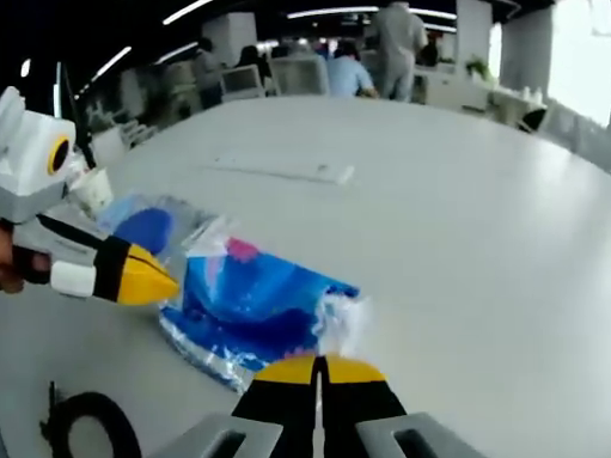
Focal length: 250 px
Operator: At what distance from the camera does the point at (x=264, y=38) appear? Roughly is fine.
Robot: I'd say 311 cm.
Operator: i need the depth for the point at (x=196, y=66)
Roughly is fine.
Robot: I'd estimate 264 cm.
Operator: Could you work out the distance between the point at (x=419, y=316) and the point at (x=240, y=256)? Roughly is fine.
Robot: Roughly 14 cm.
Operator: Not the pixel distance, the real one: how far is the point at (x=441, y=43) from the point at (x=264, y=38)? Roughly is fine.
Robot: About 343 cm.
